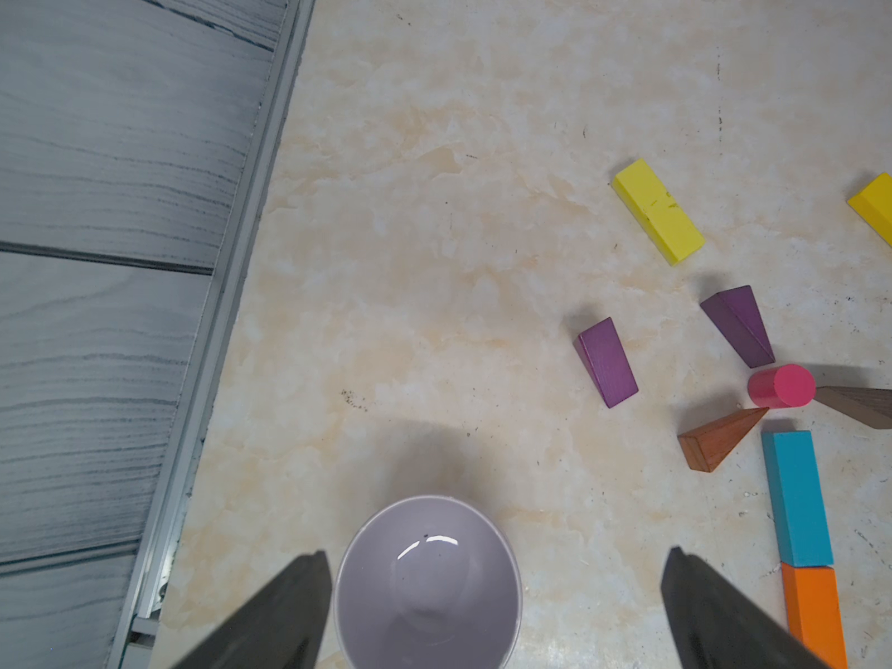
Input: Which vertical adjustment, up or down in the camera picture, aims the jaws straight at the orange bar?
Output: Down.
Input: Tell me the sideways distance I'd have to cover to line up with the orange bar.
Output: 9.2 inches to the right.
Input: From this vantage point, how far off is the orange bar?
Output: 10.4 inches.
